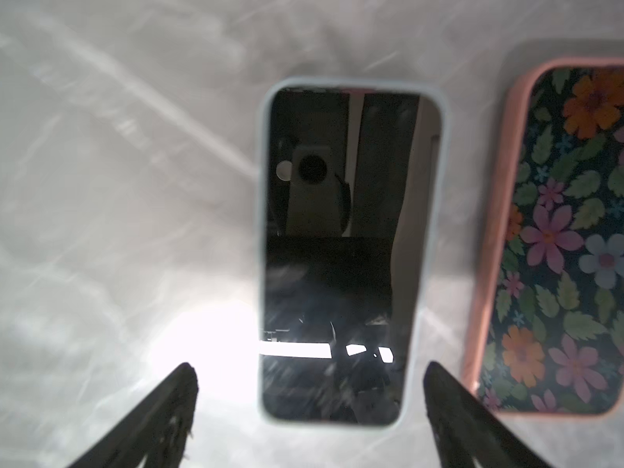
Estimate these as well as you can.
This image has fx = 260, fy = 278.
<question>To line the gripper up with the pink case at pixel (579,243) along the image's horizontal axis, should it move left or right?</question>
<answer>right</answer>
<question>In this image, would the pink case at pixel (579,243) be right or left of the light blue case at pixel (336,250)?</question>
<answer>right</answer>
